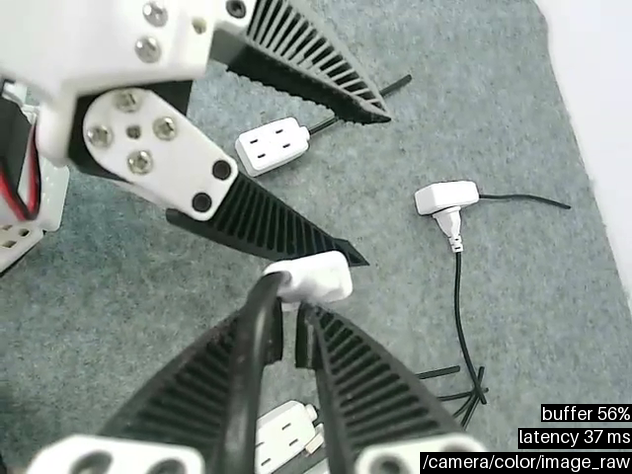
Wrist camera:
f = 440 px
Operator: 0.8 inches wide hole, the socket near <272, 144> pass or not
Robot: nope
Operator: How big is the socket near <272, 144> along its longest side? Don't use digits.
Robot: two inches
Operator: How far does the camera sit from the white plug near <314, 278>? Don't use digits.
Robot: five inches
